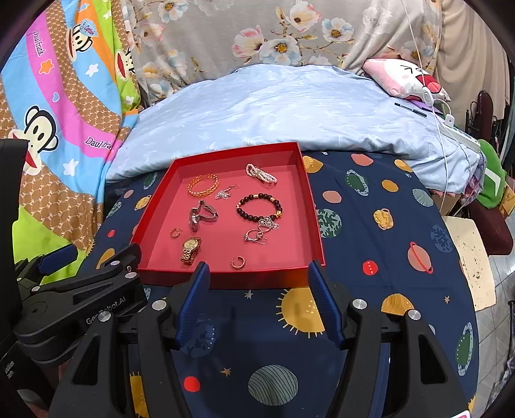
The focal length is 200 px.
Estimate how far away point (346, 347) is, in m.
0.062
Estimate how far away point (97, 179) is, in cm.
40.1
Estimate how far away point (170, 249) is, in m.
0.273
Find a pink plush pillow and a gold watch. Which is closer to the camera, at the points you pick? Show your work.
Pink plush pillow: at (399, 77), depth: about 54.1 cm
Gold watch: at (192, 246), depth: about 25.3 cm
Comparison: 25.3 < 54.1
Closer to the camera: gold watch
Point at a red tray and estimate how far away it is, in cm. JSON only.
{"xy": [270, 272], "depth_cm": 18.0}
